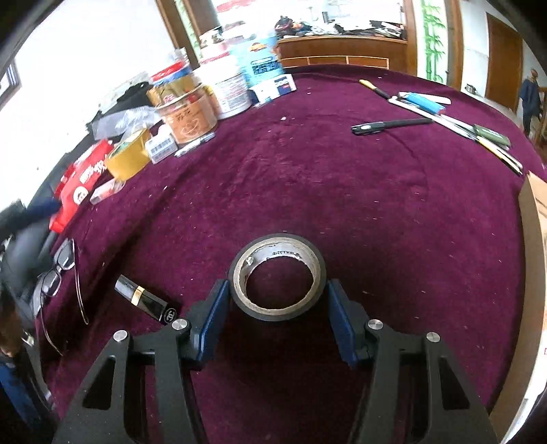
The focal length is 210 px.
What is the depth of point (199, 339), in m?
0.07
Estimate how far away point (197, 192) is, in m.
0.21
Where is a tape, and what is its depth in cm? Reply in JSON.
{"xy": [274, 245], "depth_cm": 13.5}
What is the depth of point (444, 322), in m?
0.09
